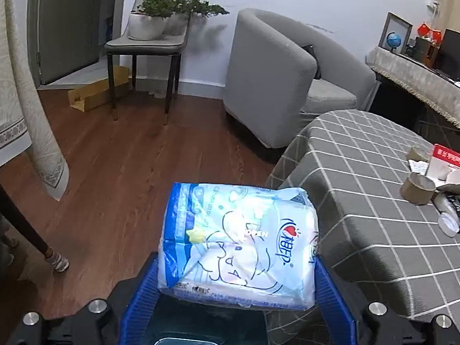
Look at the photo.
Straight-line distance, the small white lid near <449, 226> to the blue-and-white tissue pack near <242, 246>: 26.3 cm.
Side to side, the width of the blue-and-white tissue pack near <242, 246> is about 6.9 cm.
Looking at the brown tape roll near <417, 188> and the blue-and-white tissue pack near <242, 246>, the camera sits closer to the blue-and-white tissue pack.
